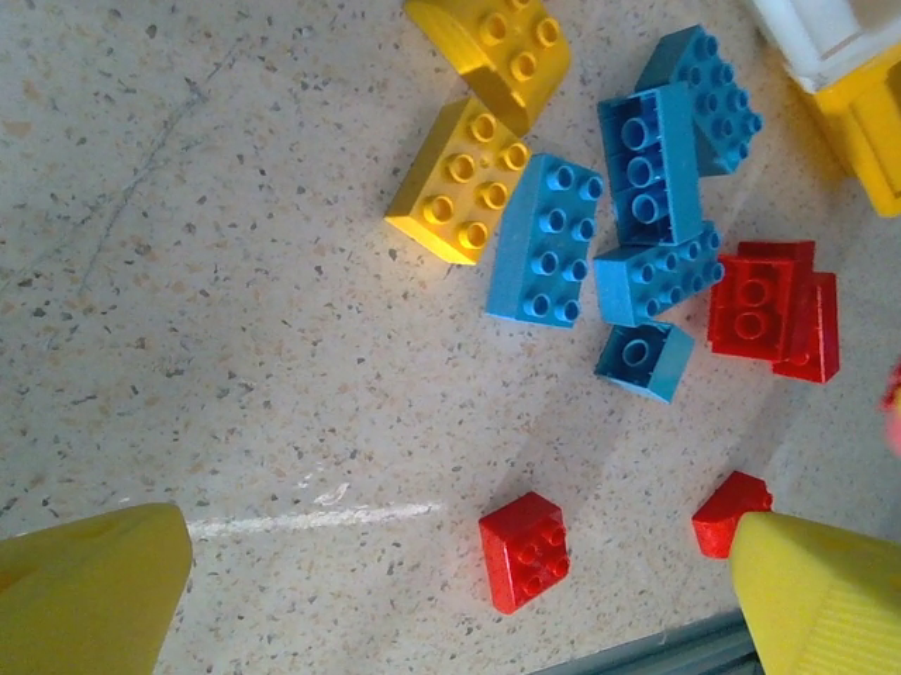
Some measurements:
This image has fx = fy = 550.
Input: State whether the studded blue brick seen at [549, 225] appears to the left or right of the gripper in the photo.
Output: right
Input: i want the small red lego seen at [524, 535] where the yellow brick seen at [452, 197] is. how far left/right, up/down and forward/back in camera terms? In mm, please. Use signs: + is right and down and forward.
Output: -30, -130, -44
Input: For the small red lego seen at [524, 535] to reach the studded blue brick seen at [549, 225], which vertical direction in the image does it need to move?
Output: up
